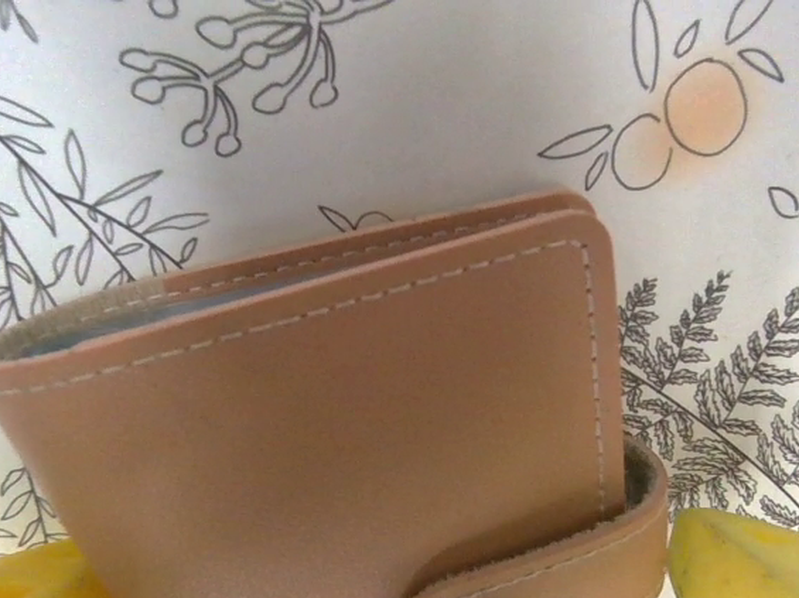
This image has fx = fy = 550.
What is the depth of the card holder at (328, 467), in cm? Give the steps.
Real size ≈ 6.8 cm
Edges: (81, 547), (621, 426)
Apparent size = √((621 - 81)² + (547 - 426)²) = 553 px
Distance = focal length · real size / apparent size = 550 · 6.8 / 553 = 6.8 cm
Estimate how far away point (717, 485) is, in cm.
10.1
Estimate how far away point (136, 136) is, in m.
0.068
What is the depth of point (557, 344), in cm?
6.5
